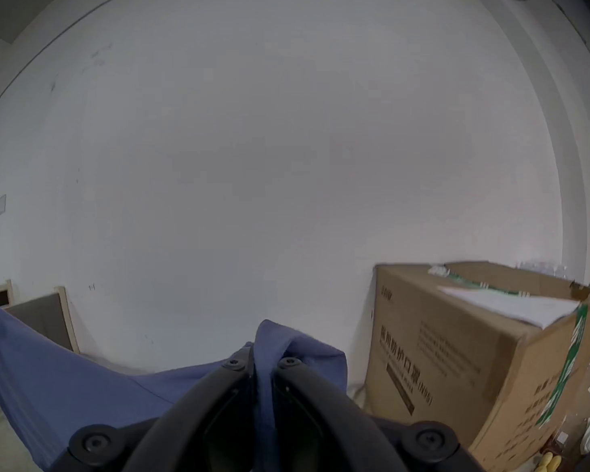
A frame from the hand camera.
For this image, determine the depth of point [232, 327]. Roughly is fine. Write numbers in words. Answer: Thirty inches.
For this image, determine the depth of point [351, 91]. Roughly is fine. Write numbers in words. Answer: Twenty-nine inches.
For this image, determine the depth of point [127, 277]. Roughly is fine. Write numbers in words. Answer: Thirty-one inches.
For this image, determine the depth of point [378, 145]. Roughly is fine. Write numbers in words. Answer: Twenty-nine inches.
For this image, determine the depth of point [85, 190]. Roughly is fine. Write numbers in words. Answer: Thirty inches.
